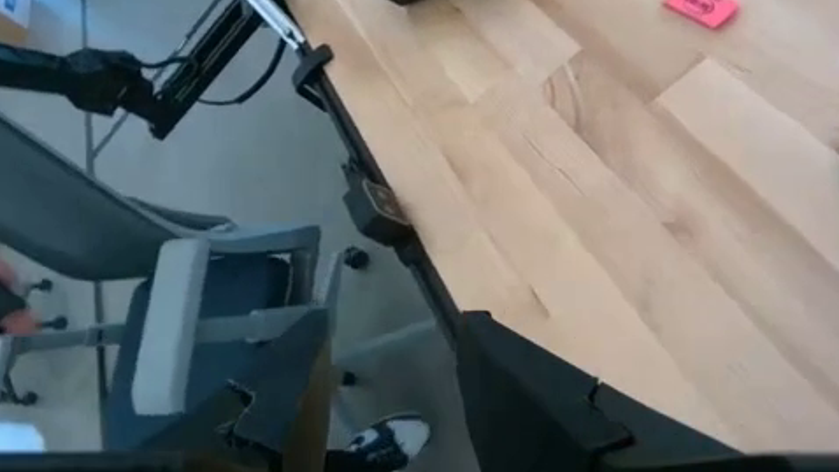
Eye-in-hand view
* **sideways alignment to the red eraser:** 9 inches to the right
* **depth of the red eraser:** 15 inches
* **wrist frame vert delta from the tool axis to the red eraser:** 3 inches up
